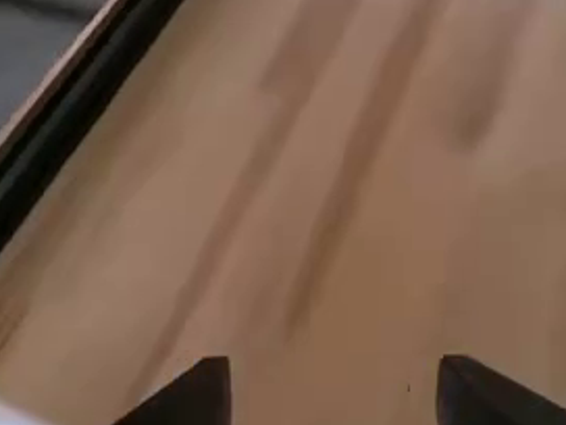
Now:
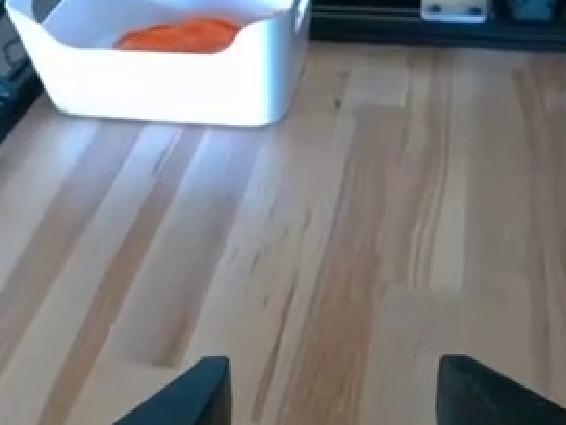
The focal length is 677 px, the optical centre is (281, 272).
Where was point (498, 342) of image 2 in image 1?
out of view
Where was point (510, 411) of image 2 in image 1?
on the gripper
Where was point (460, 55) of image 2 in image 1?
out of view
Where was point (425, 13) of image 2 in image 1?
out of view
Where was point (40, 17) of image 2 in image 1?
out of view
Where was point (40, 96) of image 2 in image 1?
out of view
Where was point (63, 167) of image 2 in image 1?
out of view
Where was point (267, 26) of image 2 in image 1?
out of view
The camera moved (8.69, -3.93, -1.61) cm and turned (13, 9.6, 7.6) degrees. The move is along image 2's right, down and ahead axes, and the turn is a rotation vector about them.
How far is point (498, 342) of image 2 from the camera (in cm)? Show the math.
Same point in image 1: out of view, so can't triangulate
Depth by eye ≈ 33.2 cm
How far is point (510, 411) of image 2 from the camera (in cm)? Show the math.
Same point in image 1: it moves with the camera, so can't triangulate
Depth by eye ≈ 8.3 cm
